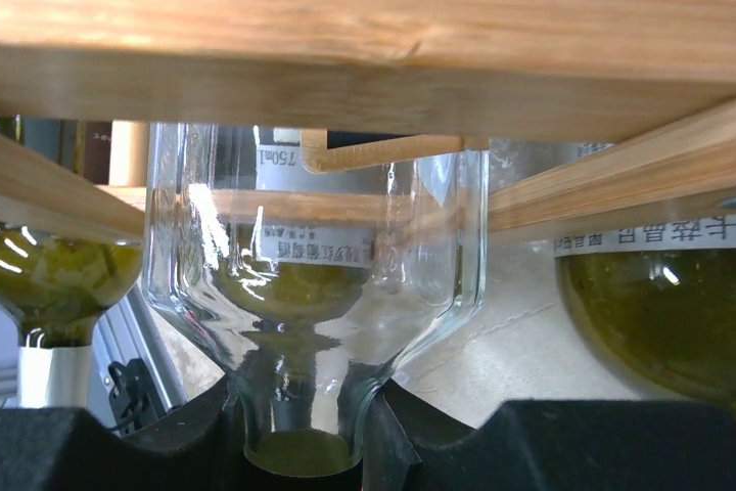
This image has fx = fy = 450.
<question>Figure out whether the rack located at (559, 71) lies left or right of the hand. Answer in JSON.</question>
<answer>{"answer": "right"}</answer>
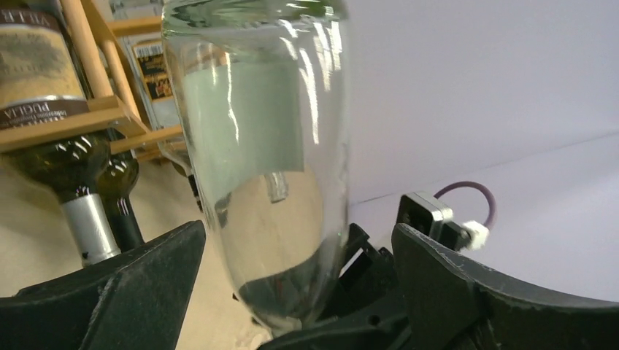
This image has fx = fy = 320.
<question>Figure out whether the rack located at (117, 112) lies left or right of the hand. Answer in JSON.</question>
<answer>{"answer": "left"}</answer>
